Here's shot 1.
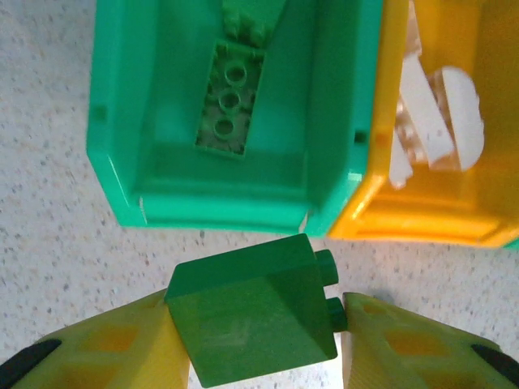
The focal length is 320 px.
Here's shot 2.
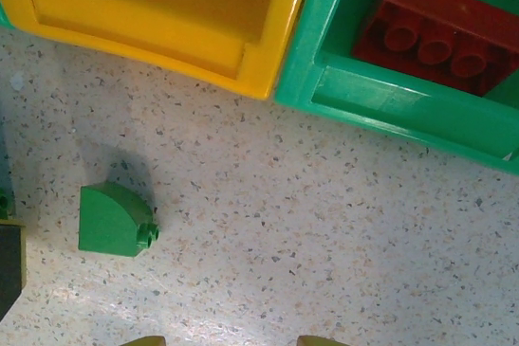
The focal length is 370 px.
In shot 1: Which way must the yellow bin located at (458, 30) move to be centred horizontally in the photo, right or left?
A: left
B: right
A
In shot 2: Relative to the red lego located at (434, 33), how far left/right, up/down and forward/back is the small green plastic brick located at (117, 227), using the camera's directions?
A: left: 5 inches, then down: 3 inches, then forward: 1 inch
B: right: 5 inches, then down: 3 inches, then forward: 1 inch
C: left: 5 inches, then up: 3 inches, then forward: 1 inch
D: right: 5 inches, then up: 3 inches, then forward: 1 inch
A
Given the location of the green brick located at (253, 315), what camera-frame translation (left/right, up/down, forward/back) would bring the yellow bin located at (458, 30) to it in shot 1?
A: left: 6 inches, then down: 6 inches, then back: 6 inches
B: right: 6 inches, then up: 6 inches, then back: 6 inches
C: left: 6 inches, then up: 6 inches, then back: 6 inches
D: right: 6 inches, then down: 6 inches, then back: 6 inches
A
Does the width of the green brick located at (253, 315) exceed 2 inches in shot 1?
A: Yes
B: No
B
